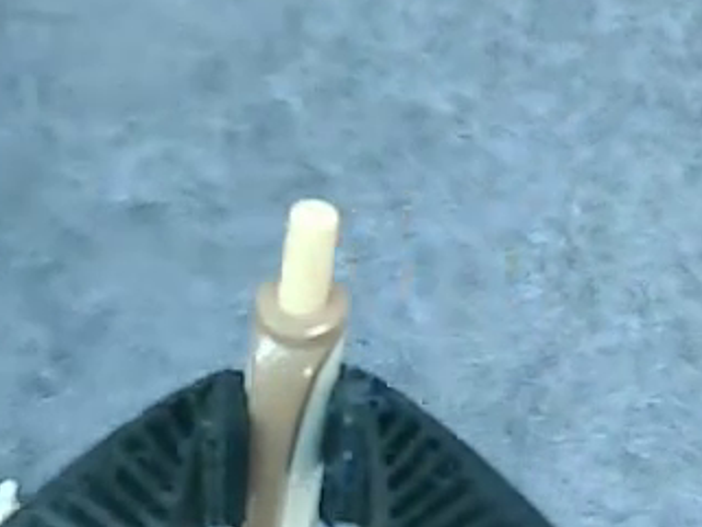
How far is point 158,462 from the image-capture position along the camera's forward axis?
11.0 cm

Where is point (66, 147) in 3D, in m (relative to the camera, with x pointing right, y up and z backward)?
(-0.073, 0.030, -0.250)

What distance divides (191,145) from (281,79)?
0.094ft

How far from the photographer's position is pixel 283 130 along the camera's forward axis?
24.2 cm

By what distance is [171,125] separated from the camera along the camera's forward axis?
0.245 m

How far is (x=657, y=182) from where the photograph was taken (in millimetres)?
235

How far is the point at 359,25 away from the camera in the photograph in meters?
0.232

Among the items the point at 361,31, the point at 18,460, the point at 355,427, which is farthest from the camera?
the point at 18,460

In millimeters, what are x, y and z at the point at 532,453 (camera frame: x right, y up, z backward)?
(47, -49, -259)

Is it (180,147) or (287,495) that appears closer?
(287,495)

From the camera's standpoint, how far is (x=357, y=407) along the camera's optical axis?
120 mm

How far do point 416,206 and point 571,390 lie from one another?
6.2 cm

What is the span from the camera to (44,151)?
0.825 ft

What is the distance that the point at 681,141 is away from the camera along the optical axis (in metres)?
0.232

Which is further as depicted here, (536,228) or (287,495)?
(536,228)

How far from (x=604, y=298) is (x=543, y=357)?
0.071 ft

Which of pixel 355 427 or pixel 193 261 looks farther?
pixel 193 261

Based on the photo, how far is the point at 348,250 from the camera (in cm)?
24.9

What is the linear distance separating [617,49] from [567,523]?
12.3cm

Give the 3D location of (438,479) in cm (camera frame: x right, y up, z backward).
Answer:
(0.9, -2.3, -10.7)

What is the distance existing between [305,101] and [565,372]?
0.095 m

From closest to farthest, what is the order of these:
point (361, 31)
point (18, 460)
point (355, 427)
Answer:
point (355, 427), point (361, 31), point (18, 460)

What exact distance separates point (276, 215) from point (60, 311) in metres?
0.066
